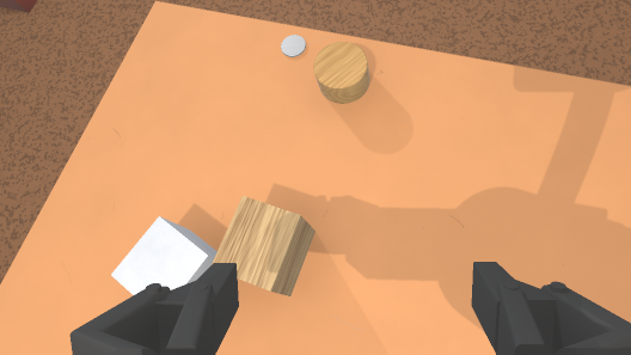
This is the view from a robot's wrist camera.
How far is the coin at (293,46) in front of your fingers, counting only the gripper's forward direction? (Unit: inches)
8.5 in ahead.
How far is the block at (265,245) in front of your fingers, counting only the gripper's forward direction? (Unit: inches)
3.4 in ahead.
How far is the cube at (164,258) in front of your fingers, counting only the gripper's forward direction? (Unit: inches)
3.7 in ahead.
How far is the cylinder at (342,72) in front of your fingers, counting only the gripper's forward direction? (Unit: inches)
6.7 in ahead.
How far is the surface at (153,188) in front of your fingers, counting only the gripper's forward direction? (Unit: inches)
6.5 in ahead.
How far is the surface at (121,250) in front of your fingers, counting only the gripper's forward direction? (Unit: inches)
5.6 in ahead.
